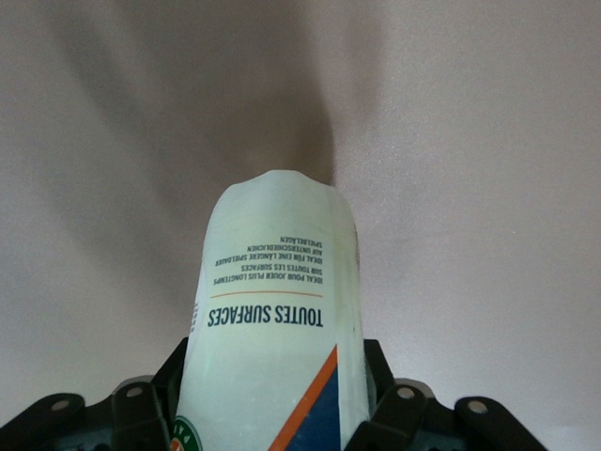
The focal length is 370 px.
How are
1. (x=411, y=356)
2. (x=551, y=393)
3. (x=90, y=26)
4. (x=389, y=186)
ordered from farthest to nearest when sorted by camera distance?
(x=551, y=393), (x=411, y=356), (x=389, y=186), (x=90, y=26)

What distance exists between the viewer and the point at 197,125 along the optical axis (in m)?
0.190

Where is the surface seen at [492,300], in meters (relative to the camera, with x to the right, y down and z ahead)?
(0.136, 0.051, 0.260)

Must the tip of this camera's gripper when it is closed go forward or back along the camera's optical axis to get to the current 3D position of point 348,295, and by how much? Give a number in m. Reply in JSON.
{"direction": "back", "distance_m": 0.038}

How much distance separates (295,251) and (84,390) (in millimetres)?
348

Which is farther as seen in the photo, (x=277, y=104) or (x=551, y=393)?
(x=551, y=393)

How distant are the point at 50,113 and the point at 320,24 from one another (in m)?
0.146

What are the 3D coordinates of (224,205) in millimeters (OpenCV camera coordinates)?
(-32, -10, 147)

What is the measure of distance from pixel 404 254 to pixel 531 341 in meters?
0.144

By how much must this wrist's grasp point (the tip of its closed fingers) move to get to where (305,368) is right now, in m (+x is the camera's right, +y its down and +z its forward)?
(0.011, -0.022, -0.060)

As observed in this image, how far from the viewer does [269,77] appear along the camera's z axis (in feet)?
0.573

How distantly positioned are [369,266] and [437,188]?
0.069m

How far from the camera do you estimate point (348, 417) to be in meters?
0.103

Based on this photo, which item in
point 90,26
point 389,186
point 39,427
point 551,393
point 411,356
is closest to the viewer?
point 39,427

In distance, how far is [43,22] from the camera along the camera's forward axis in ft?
0.537

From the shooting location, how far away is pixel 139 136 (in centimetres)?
19.5

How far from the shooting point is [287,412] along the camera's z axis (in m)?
0.098

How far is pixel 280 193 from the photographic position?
0.458 feet

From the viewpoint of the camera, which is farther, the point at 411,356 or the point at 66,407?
the point at 411,356

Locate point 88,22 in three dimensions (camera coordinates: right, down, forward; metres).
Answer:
(-0.097, -0.093, 0.163)

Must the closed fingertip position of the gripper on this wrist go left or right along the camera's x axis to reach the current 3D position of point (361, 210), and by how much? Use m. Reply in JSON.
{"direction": "right", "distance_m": 0.045}

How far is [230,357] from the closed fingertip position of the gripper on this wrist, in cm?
6.5

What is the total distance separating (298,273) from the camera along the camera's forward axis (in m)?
0.119

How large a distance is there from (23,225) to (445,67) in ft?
0.878

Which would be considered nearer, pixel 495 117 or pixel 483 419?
pixel 483 419

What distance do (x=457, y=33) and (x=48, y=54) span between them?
0.625 feet

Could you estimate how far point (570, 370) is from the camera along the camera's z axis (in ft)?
1.006
